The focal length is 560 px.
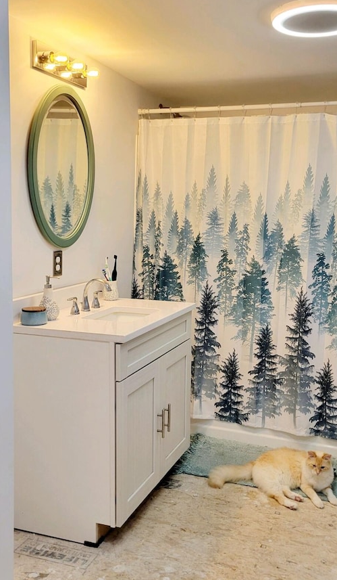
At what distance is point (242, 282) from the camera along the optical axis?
11.1 feet

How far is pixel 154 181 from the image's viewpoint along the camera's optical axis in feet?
11.4

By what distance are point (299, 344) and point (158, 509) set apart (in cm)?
125

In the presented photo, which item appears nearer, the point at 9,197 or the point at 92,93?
the point at 9,197

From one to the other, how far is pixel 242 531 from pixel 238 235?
63.9 inches

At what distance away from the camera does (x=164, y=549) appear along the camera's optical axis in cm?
234

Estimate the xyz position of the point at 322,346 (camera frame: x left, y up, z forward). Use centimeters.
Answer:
(-89, -32, 326)

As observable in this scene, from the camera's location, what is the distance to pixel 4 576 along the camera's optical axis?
1.50 metres

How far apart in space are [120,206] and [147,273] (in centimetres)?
46

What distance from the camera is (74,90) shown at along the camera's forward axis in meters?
2.76

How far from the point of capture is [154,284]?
3.54 meters

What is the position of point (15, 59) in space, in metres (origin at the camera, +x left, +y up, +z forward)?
(0.65, 0.98, 2.30)

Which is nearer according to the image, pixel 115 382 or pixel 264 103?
pixel 115 382

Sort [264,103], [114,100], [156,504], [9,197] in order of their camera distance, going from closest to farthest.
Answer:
1. [9,197]
2. [156,504]
3. [114,100]
4. [264,103]

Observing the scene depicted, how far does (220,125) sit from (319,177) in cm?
67

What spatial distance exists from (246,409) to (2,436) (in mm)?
2216

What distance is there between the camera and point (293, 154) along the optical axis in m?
3.18

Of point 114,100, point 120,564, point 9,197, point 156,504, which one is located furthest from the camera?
point 114,100

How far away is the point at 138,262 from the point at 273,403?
120 centimetres

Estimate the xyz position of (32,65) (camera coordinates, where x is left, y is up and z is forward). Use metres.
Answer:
(0.61, 1.00, 2.41)

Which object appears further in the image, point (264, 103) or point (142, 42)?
point (264, 103)

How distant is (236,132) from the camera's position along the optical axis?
10.8ft

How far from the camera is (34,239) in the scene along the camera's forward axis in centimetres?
255
